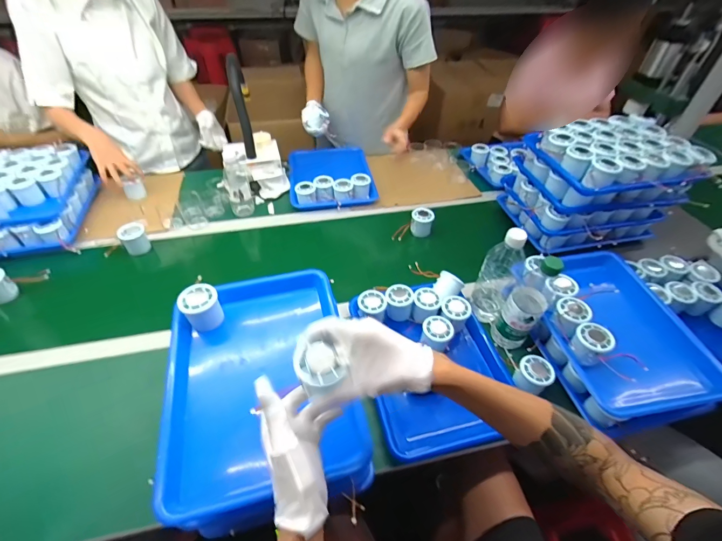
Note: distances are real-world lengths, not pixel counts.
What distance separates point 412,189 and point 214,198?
0.64 metres

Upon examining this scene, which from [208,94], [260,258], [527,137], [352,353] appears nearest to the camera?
[352,353]

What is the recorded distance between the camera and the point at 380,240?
1.24m

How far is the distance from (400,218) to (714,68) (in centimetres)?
93.7

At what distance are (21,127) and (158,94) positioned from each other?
1.617 feet

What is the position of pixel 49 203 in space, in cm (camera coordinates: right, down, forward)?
(-79.0, -16.9, 90.3)

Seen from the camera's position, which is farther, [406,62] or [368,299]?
[406,62]

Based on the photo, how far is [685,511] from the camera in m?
0.29

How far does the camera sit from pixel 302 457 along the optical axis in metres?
0.33

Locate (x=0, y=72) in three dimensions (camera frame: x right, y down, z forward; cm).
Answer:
(-109.9, -60.4, 108.3)

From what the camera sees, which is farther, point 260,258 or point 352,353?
point 260,258

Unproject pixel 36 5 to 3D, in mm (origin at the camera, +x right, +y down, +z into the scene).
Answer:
(-804, -657, 882)

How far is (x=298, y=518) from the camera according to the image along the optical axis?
0.31m

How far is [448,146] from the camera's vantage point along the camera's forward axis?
119.6cm

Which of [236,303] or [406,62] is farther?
[406,62]

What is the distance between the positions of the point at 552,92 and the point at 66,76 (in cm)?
140.9

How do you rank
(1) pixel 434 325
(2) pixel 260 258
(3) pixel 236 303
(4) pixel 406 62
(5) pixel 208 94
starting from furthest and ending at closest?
(5) pixel 208 94 > (2) pixel 260 258 > (4) pixel 406 62 > (1) pixel 434 325 > (3) pixel 236 303

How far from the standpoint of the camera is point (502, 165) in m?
1.11

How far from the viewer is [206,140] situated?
1.17 metres

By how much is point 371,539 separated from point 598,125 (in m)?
0.98

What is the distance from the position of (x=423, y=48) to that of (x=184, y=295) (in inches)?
33.19

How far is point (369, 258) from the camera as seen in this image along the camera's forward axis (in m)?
1.28

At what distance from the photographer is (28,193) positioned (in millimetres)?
907
